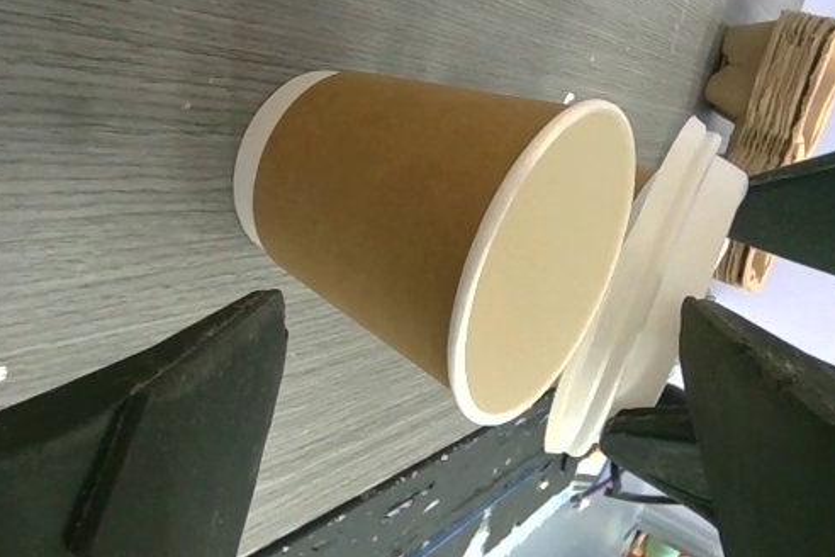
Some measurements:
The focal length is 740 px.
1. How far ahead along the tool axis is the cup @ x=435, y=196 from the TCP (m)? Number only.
0.026
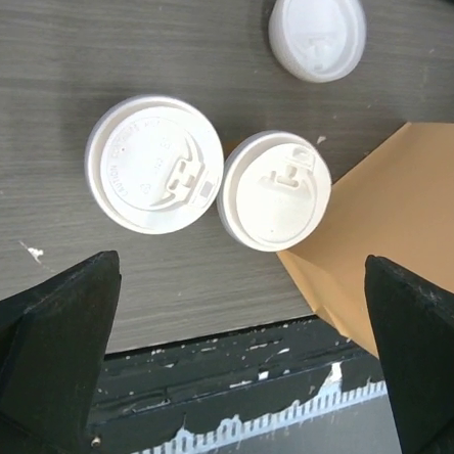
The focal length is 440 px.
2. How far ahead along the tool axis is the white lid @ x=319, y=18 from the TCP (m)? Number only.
0.299
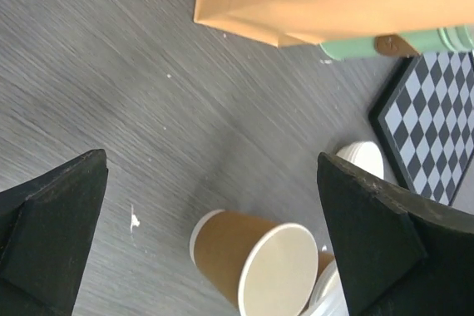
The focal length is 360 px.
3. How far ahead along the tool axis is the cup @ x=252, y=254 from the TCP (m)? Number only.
0.012
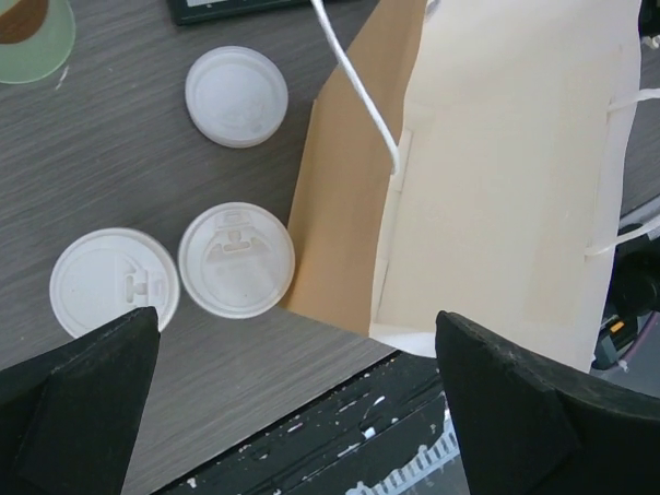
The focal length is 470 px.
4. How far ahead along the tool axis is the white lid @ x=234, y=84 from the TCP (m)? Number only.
0.318
